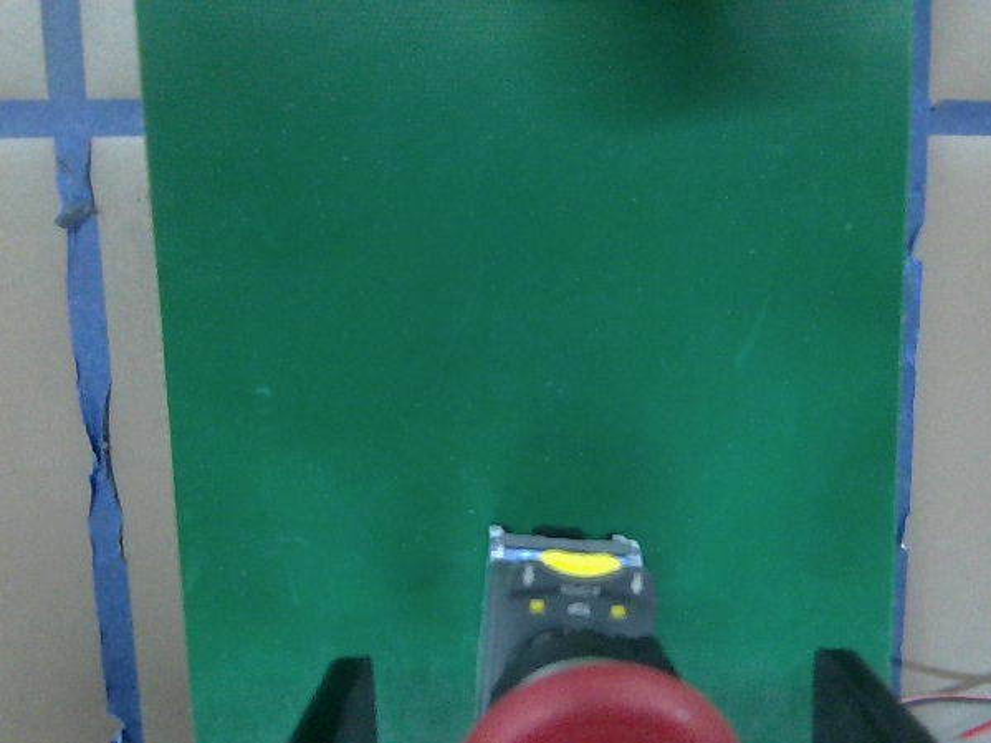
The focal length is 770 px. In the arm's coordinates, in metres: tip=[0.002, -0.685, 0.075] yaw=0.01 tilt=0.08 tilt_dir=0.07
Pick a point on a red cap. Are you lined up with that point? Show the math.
Red cap: pixel (593, 740)
Spot straight below the gripper: (590, 679)
Gap right in the image ≈ -0.006 m
Gap up in the image ≈ 0.009 m, ignoring height (the point only appears below the landing spot because of the viewpoint)
Image right, in the arm's axes = (cos(yaw), sin(yaw)) = (cos(0.01), sin(0.01)) = (1.000, 0.010)
Image up, in the arm's axes = (-sin(yaw), cos(yaw)) = (-0.010, 1.000)
Move = gap right · image right + gap up · image up = -0.006 · (1.000, 0.010) + 0.009 · (-0.010, 1.000) = (-0.006, 0.009) m
Target = tip + move = (0.002, -0.685) + (-0.006, 0.009) = (-0.004, -0.676) m
Distance to move = √((-0.006)² + 0.009²) = 0.011 m
Lined up (within 0.02 m)? 0.011 < 0.02, so yes
